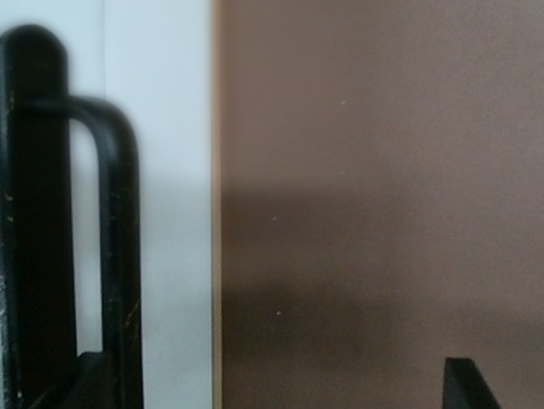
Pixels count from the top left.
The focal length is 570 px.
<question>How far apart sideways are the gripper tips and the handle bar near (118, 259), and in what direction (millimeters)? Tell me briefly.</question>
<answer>About 47 millimeters to the left.</answer>
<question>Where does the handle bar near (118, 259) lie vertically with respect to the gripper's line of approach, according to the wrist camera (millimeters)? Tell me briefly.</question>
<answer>Just 38 millimeters up.</answer>
